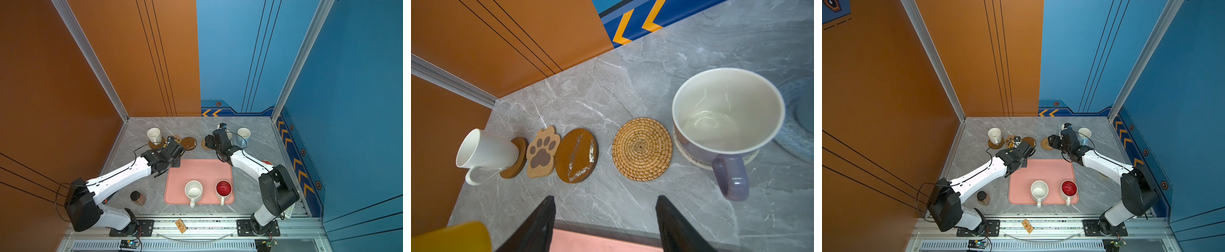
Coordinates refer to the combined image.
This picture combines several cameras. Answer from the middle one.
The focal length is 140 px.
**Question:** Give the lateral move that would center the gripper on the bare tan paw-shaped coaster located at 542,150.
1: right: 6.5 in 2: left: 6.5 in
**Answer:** 2: left: 6.5 in

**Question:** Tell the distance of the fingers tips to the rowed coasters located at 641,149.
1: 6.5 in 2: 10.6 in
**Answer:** 1: 6.5 in

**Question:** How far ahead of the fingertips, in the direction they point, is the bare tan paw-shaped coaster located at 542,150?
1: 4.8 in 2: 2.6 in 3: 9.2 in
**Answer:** 3: 9.2 in

